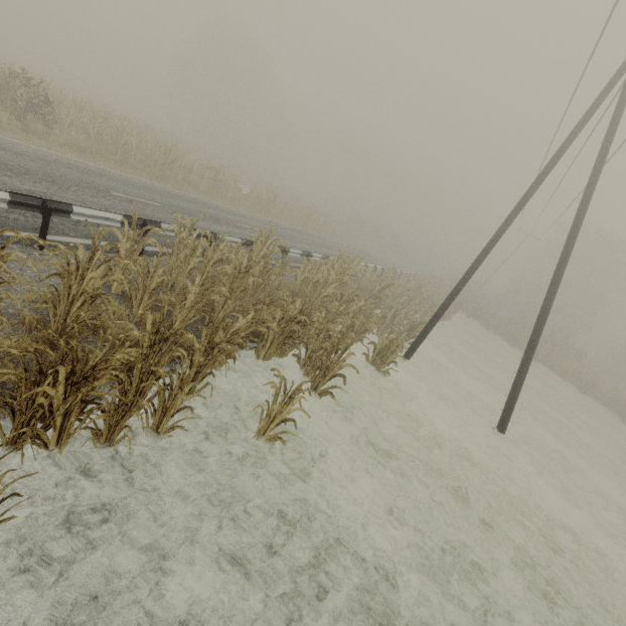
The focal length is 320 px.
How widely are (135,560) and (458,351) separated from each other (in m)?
20.3

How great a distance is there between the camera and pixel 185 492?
13.6ft

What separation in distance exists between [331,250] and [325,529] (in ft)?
69.0

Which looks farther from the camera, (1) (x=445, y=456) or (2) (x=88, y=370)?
(1) (x=445, y=456)

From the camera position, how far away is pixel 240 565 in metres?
3.76

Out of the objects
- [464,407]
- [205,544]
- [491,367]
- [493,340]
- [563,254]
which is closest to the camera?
[205,544]

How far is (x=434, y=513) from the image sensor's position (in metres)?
6.16

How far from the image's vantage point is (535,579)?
6.00 meters

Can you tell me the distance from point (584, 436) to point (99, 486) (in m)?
22.5

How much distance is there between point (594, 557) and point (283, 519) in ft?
27.2

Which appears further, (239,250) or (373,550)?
(239,250)

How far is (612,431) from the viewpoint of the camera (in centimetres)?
2209

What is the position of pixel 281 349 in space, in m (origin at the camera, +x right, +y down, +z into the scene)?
(-0.71, 0.81, 7.14)

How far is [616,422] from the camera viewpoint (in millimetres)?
24278

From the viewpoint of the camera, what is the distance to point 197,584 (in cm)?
341

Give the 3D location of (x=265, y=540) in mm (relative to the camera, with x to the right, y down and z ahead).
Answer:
(-619, 2935, 4140)

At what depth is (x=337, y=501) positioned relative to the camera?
17.3 feet

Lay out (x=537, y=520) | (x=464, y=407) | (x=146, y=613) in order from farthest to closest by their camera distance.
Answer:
(x=464, y=407) > (x=537, y=520) > (x=146, y=613)

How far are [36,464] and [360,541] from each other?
4366mm

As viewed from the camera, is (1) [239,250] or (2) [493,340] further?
(2) [493,340]
